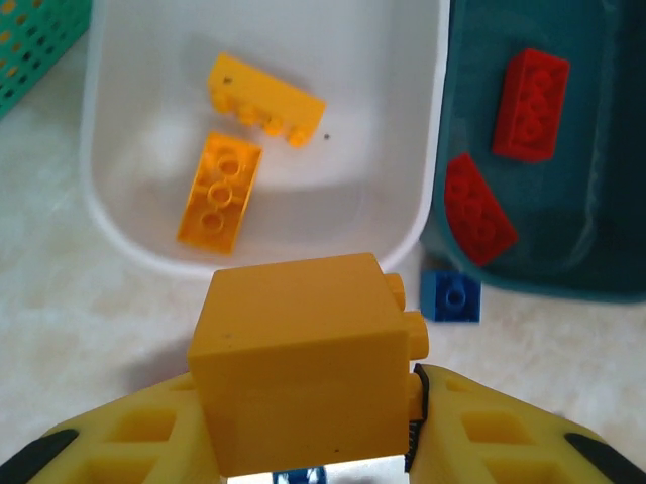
Prompt: Is the spot at pixel (234, 157) further away from the camera than the white tub at (99, 151)?
A) Yes
B) No
Response: A) Yes

Prompt: Which would the camera see as farther away: the small blue brick at (451, 296) or the yellow-orange brick at (298, 368)?
A) the small blue brick
B) the yellow-orange brick
Response: A) the small blue brick

Prompt: Measure the spot at pixel (52, 316) to the yellow-orange brick at (298, 368), straight line.
A) 22.2 centimetres
B) 10.3 centimetres
C) 103.4 centimetres
D) 48.0 centimetres
Response: A) 22.2 centimetres

Prompt: Please verify whether the lens is less than 15 centimetres from the teal tub at (606, 212).
A) No
B) Yes
Response: A) No

Prompt: Report the depth value at the spot at pixel (458, 252).
A) 20.0 centimetres
B) 29.7 centimetres
C) 44.0 centimetres
Response: A) 20.0 centimetres

